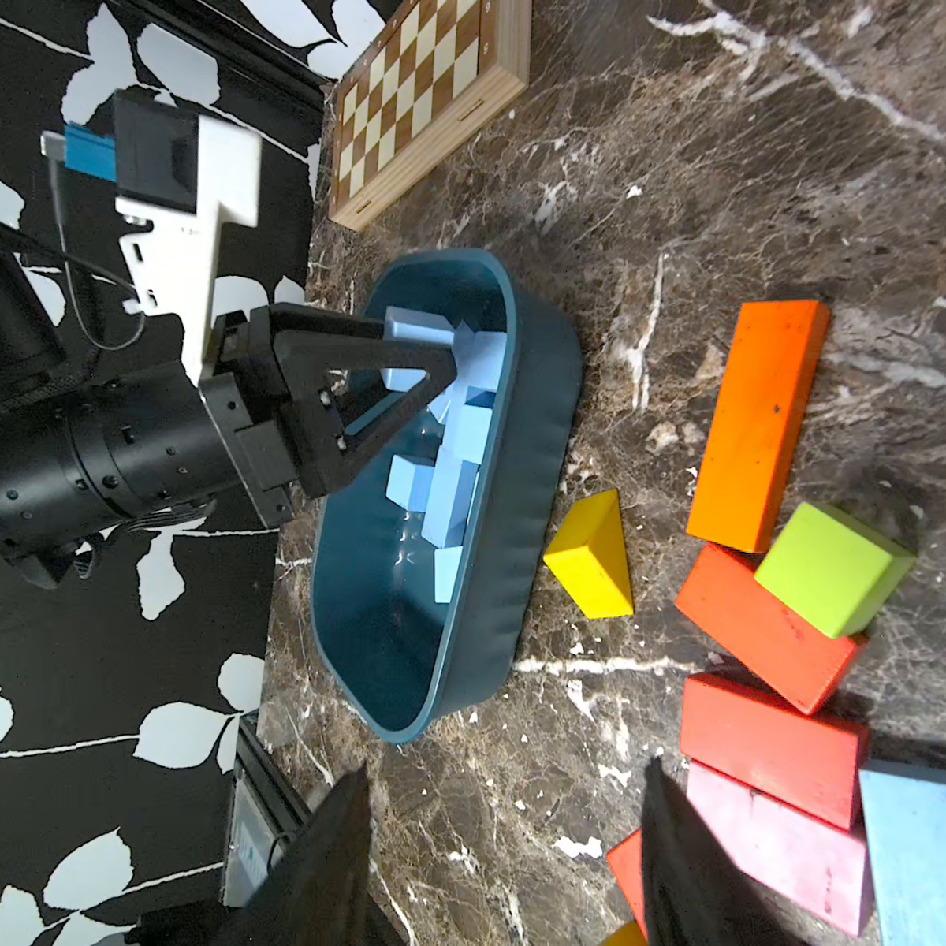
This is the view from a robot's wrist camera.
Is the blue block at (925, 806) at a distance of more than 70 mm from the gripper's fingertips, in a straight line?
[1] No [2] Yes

2

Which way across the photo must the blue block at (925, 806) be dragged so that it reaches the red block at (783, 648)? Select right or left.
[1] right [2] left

2

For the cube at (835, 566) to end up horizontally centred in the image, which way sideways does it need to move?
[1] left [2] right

1

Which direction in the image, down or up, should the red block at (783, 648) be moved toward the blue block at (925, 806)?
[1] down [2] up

1

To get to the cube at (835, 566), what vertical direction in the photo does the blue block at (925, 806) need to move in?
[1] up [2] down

1

